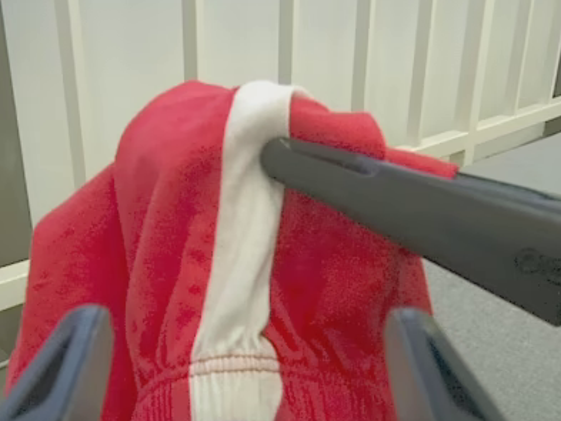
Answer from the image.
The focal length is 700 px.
point (x=311, y=343) z distance from camera (centimeters) ... 16
point (x=344, y=266) observed depth (centimeters) ... 17
camera depth of point (x=344, y=420) (centimeters) ... 15
closer to viewer point (x=236, y=313) vs point (x=508, y=57) ... point (x=236, y=313)
which nearer point (x=79, y=167) or point (x=33, y=46) ... point (x=79, y=167)
real distance point (x=508, y=57) to point (x=236, y=313) (centimeters) ... 182
